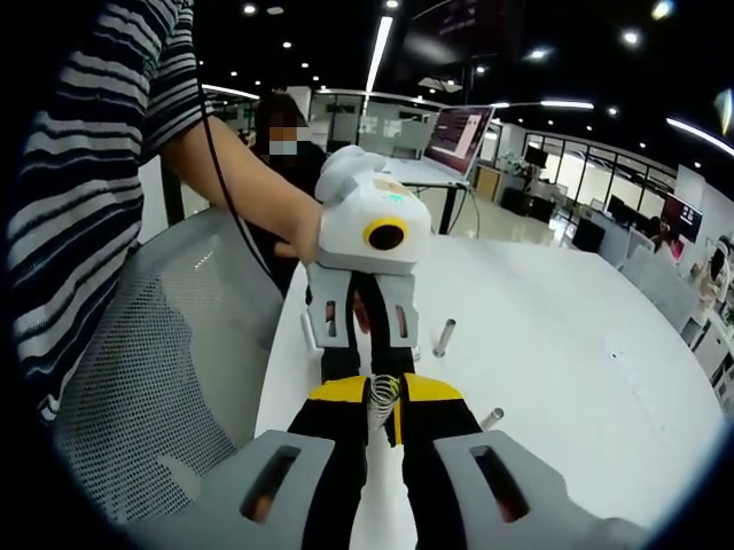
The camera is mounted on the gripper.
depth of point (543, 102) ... 124.3 in
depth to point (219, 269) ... 9.9 in
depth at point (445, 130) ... 28.6 in
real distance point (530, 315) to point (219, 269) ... 19.8 in
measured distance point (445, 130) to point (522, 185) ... 171.9 in
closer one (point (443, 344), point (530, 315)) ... Point (443, 344)
